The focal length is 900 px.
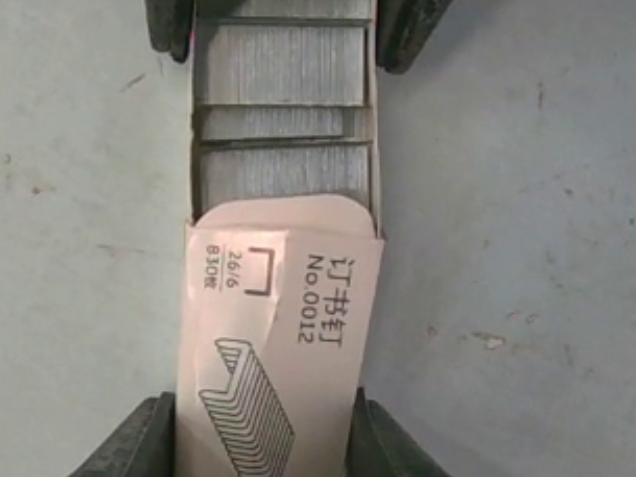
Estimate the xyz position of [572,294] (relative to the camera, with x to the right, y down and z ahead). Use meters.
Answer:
(0.045, 0.010, 0.163)

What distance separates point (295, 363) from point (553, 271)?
5.6 cm

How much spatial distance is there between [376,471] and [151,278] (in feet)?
0.18

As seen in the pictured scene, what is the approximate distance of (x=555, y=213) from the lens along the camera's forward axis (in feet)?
0.53

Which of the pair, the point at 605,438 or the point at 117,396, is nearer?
the point at 117,396

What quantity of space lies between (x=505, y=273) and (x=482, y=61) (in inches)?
1.43

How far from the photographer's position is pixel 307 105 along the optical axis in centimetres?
13.5

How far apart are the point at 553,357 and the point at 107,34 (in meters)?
0.10

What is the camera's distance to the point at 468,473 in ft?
0.54

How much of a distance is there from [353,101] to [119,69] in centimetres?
3.7

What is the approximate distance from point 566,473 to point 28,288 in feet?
0.34

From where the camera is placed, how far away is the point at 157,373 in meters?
0.15

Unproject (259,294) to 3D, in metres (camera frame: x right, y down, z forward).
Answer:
(-0.009, 0.008, 0.130)

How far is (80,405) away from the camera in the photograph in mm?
146

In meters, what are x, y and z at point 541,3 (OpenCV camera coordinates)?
(0.037, -0.039, 0.154)

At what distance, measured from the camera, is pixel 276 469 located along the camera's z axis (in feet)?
0.43

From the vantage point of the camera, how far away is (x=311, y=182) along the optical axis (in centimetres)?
13.5

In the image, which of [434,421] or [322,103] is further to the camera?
[434,421]

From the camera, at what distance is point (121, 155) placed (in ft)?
0.47

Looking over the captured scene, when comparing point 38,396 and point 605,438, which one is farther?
point 605,438

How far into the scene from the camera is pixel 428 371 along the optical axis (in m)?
0.16
